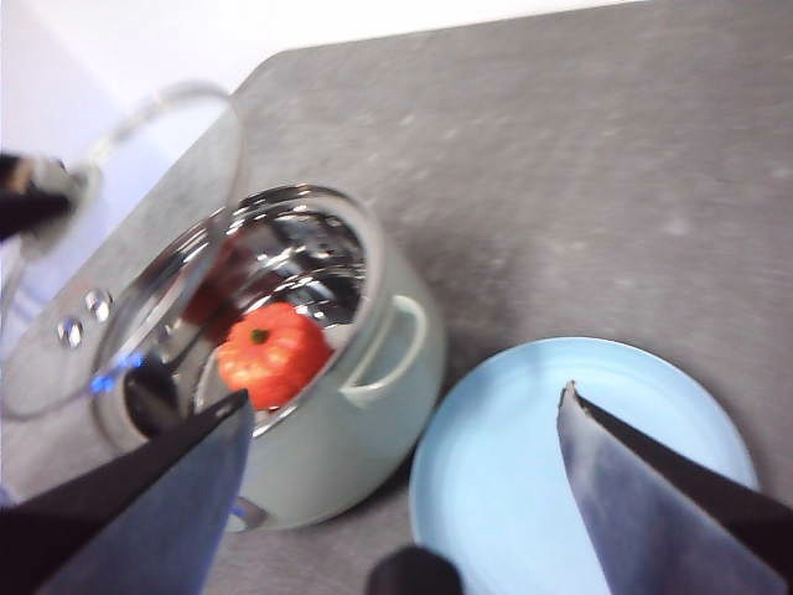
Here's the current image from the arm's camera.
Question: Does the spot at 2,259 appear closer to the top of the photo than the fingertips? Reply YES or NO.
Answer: YES.

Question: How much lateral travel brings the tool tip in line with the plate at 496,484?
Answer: Close to 14 mm to the right.

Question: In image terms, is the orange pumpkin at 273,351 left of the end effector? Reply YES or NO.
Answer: YES

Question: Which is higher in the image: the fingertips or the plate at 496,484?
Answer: In the image, the fingertips appear higher than the plate at 496,484.

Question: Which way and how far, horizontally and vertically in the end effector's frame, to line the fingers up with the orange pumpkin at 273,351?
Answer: Shift 92 mm to the left and 104 mm down.

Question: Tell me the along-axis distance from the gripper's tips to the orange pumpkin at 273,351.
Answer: Roughly 232 mm.

